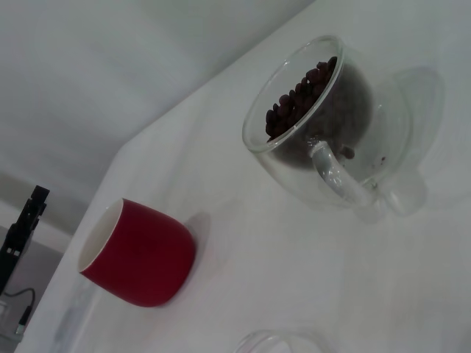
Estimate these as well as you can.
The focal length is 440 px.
How wide does the hand have to open to take the red cup? Give it in centimetres. Answer: ~10.9 centimetres
